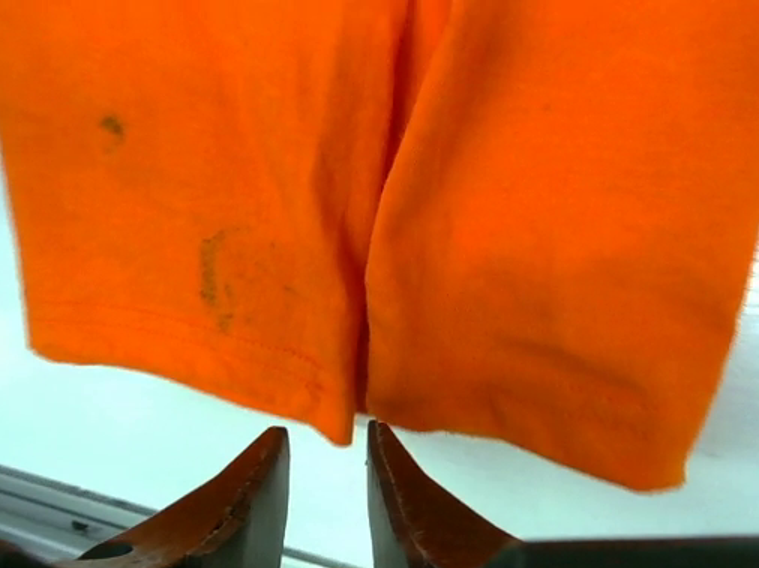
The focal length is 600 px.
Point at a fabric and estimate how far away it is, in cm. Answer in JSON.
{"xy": [462, 216], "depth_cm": 14.5}
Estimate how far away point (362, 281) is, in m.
0.159
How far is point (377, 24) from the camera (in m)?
0.131
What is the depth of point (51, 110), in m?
0.174
